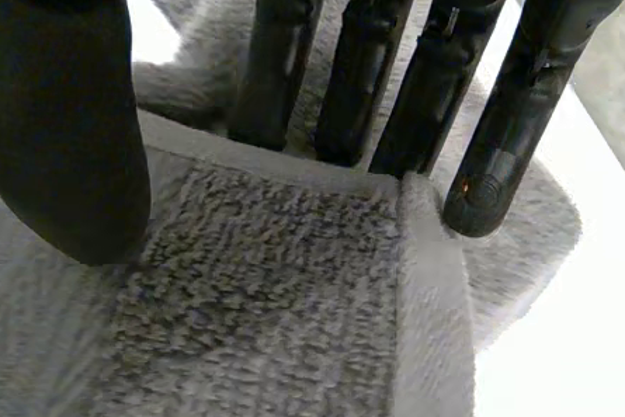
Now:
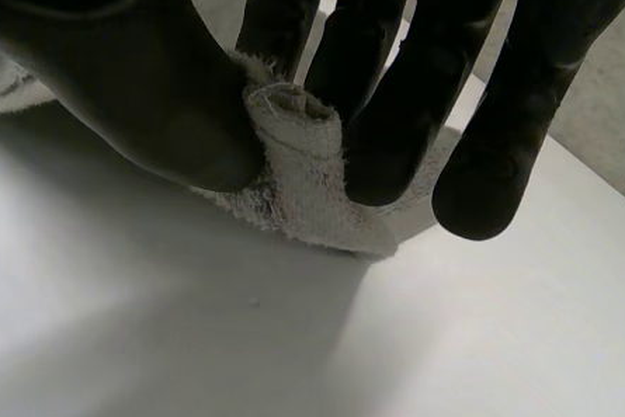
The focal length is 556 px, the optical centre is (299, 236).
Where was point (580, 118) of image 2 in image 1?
out of view
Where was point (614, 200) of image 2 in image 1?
out of view
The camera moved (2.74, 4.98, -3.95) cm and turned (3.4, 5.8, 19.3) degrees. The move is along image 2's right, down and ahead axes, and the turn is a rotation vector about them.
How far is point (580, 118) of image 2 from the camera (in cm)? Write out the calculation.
Same point in image 1: out of view, so can't triangulate
Depth ≈ 62.8 cm
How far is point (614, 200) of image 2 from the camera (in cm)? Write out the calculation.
Same point in image 1: out of view, so can't triangulate
Depth ≈ 59.7 cm
